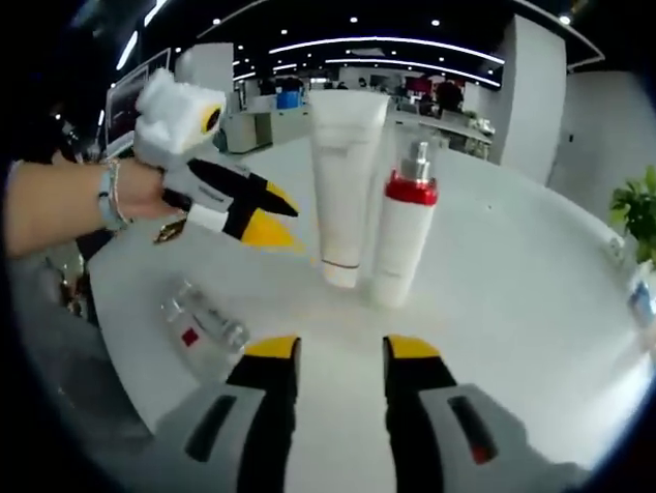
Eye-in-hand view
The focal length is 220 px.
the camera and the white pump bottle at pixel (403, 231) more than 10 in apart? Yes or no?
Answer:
no
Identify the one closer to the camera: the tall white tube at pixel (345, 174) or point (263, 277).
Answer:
the tall white tube at pixel (345, 174)
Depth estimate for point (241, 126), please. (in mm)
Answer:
3067 mm
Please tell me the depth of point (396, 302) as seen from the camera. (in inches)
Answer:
8 in
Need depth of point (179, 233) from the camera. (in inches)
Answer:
13 in
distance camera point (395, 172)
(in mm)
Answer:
139 mm
